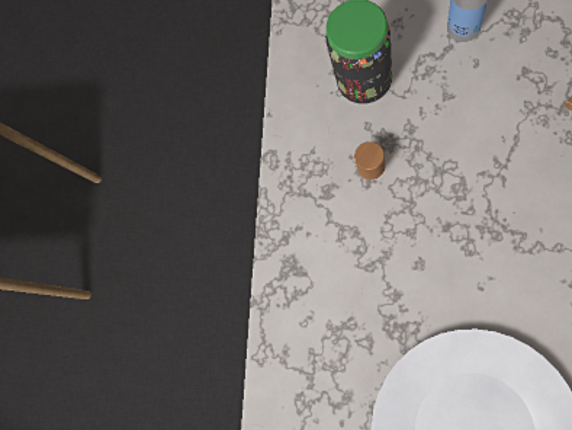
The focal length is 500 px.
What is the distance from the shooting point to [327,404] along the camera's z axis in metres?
0.626

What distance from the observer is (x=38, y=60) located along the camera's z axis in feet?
6.256

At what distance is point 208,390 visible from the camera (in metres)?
1.481

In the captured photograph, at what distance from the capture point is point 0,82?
191.9cm

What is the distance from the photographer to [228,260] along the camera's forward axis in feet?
5.128

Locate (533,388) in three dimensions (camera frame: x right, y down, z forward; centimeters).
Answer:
(30.0, 21.1, 56.3)

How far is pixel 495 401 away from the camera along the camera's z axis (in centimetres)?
57.5

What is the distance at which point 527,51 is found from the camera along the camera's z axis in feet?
2.219

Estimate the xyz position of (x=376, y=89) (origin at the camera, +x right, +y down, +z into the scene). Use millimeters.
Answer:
(125, -172, 674)

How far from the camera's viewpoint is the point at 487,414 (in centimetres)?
57.4

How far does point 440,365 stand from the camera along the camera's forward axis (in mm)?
596

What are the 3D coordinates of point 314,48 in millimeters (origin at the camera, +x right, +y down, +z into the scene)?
(45, -249, 754)
